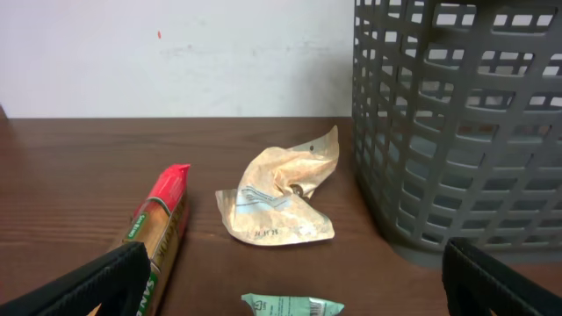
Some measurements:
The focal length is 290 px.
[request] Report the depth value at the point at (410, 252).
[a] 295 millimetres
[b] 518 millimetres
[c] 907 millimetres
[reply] [a] 295 millimetres
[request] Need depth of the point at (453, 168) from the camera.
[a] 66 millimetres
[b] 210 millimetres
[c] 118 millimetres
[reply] [b] 210 millimetres
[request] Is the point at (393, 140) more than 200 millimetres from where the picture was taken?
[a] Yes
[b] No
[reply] [a] Yes
